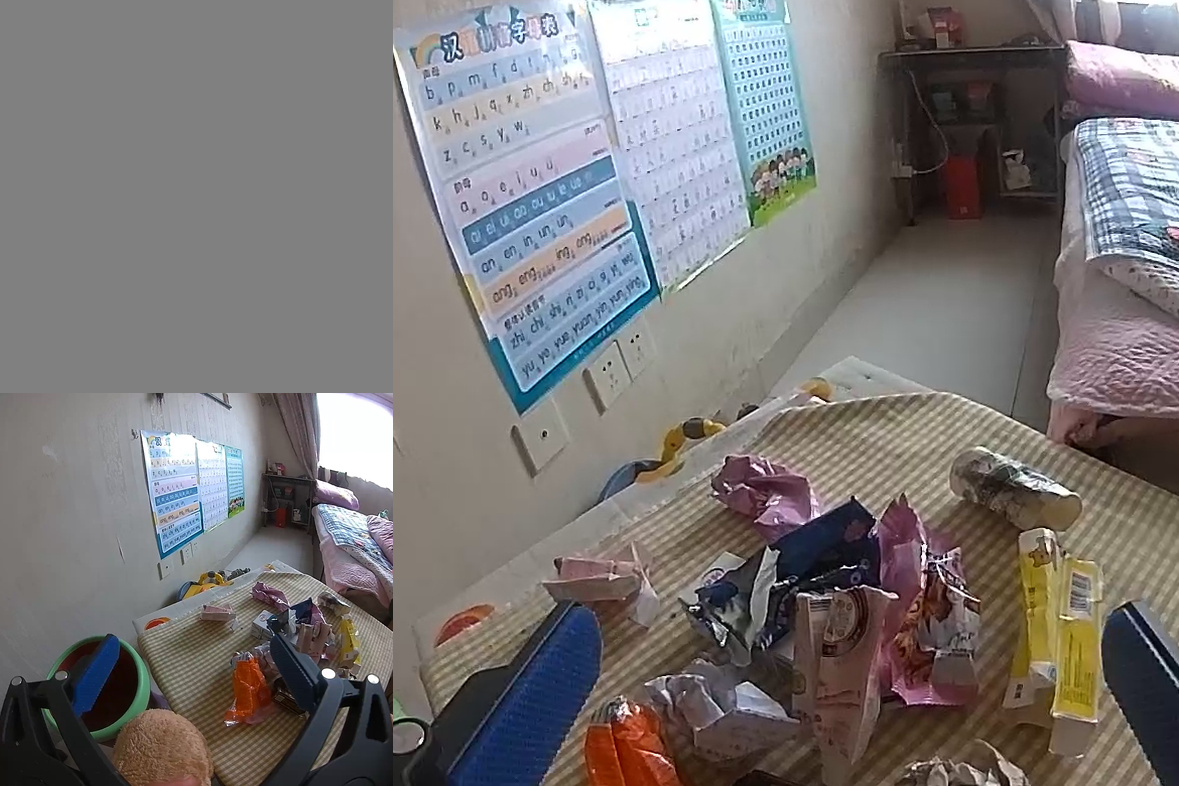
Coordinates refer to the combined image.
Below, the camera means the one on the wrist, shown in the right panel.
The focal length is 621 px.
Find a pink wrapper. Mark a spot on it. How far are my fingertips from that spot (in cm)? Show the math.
Where the fingertips would meet: at (857, 607), depth ≈ 12.9 cm
Pink wrapper: at (767, 489), depth ≈ 49.3 cm
Forward = object depth - fingertip depth = 49.3 - 12.9 = 36.4 cm
Right of the fingertips ≈ -6.9 cm
Down from the fingertips ≈ 0.6 cm
Distance = √(forward² + right² + down²) = √(36.4² + (-6.9)² + 0.6²) = 37.1 cm
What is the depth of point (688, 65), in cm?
105.9
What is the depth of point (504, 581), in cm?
47.0
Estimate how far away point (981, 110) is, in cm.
230.3
